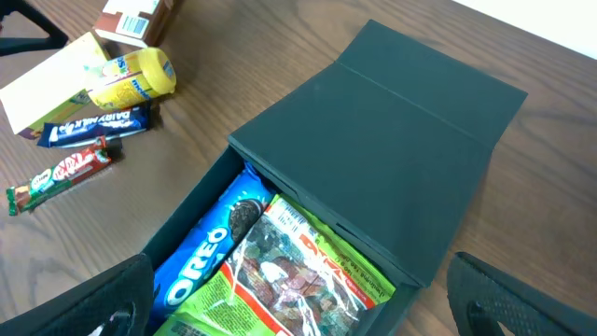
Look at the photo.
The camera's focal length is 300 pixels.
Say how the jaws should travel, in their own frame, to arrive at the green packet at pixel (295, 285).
left 0.1 cm, down 14.4 cm, forward 13.6 cm
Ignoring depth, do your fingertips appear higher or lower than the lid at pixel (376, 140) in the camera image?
lower
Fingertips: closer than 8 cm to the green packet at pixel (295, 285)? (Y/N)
N
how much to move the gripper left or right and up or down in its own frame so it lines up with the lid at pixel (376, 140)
right 7.7 cm, down 2.8 cm
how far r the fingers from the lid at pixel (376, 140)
22.2 cm
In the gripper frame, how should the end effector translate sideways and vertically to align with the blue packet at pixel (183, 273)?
left 10.5 cm, down 13.5 cm
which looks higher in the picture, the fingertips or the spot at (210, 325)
the fingertips
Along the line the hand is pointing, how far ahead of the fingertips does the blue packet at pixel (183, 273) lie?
14.0 cm
